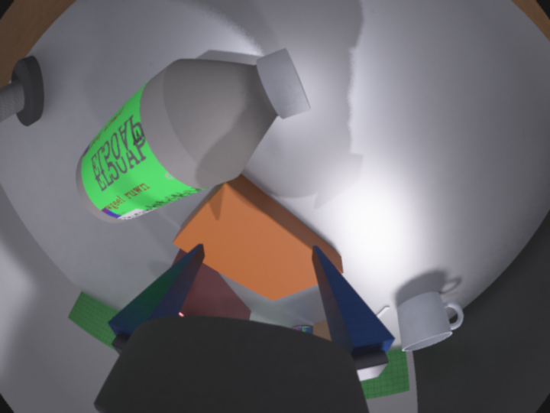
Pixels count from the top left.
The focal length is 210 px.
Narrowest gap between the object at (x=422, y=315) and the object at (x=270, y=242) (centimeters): 18
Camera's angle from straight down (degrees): 40
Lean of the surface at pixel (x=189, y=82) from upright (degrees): 39
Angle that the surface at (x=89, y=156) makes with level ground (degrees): 44
